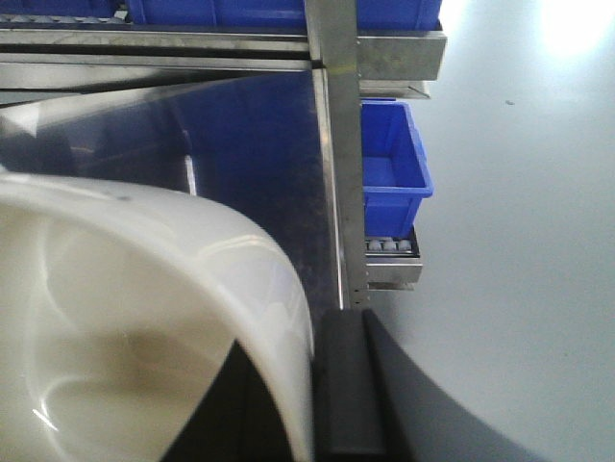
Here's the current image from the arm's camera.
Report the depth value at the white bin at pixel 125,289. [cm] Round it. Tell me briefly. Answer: That's 16 centimetres.
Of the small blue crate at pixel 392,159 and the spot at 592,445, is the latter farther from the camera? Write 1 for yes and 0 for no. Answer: 0
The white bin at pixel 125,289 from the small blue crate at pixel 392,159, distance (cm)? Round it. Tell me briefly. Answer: About 125 centimetres.
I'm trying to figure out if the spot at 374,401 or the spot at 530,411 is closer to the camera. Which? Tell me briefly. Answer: The spot at 374,401 sits closer.
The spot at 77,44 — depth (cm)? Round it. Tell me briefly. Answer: 63 centimetres, roughly.
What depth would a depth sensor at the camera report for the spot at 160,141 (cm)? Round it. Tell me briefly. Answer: 56 centimetres, roughly.
